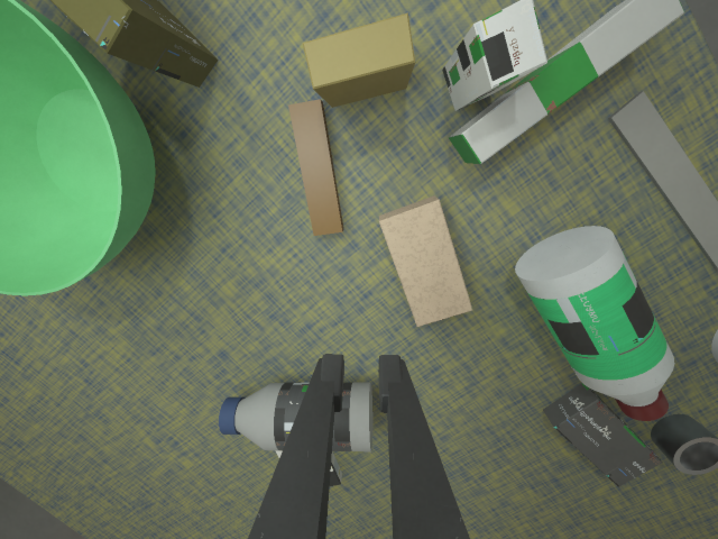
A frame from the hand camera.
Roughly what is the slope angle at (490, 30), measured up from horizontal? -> approximately 0°
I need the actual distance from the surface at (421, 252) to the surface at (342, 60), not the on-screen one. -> approximately 126 millimeters
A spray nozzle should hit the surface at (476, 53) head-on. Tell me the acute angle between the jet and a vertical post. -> approximately 89°
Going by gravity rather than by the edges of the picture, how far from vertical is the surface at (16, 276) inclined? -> approximately 11°
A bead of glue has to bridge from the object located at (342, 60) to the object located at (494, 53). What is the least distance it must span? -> approximately 24 millimeters
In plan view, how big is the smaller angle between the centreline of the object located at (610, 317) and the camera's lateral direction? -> approximately 55°
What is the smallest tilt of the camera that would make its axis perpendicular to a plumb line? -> approximately 71°
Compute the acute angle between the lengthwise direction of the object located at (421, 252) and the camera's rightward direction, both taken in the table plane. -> approximately 69°
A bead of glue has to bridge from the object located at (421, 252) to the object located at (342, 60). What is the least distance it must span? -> approximately 74 millimeters
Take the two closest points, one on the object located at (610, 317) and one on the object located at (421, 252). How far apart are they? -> approximately 35 millimeters
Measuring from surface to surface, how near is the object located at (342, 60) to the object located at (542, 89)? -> approximately 43 millimeters
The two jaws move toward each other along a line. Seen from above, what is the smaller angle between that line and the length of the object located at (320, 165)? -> approximately 81°
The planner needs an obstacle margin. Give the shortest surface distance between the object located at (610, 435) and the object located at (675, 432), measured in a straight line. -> approximately 6 millimeters
